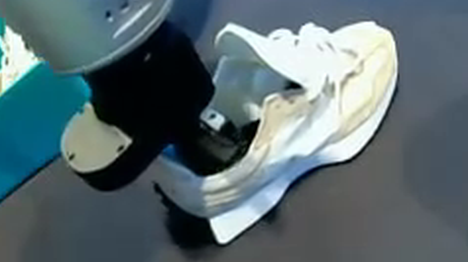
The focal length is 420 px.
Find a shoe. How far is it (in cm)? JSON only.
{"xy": [317, 87], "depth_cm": 33.9}
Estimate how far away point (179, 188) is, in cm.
35.8
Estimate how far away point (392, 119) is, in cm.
40.3
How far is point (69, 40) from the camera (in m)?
0.200
